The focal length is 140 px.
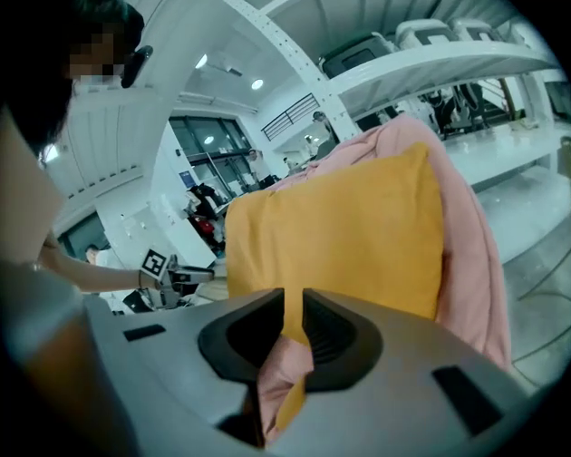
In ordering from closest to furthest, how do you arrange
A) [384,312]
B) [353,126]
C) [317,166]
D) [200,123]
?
[384,312], [353,126], [317,166], [200,123]

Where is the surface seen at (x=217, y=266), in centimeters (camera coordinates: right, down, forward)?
(-122.2, 68.3, 230.4)

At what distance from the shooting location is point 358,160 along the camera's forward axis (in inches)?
10.88

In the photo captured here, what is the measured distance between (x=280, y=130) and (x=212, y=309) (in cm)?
662.6

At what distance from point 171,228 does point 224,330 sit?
9.455ft

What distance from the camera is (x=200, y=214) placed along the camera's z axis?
105.90 inches

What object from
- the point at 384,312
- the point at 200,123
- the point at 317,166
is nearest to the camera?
the point at 384,312

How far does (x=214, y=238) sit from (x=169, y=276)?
2.933m

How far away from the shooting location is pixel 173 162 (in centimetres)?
251.1

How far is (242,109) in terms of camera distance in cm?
440.2

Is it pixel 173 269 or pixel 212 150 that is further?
pixel 212 150

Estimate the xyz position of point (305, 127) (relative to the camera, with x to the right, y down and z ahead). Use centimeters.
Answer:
(78.9, -404.9, 466.0)

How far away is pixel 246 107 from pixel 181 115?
274.7 centimetres

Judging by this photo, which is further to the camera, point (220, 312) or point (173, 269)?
point (173, 269)

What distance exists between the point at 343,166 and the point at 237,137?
5.876 meters

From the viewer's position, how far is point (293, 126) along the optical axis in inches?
190.97

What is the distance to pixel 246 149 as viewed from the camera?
189.31 inches

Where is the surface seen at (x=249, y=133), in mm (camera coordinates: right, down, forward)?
(-1476, -3809, 4755)

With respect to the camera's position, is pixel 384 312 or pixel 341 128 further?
pixel 341 128

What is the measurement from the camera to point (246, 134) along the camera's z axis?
4.794 meters

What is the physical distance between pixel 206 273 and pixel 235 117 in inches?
253.44

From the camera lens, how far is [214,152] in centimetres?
366.7

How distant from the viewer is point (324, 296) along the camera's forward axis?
0.093 m
